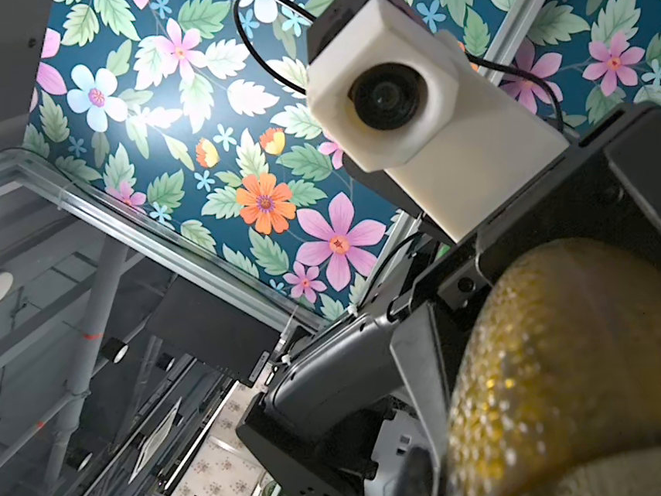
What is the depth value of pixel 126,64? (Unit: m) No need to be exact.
~0.77 m.
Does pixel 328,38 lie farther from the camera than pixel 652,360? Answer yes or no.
Yes.
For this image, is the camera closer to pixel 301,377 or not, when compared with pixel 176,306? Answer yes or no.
Yes.
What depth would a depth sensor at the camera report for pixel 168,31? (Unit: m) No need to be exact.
~0.72 m.
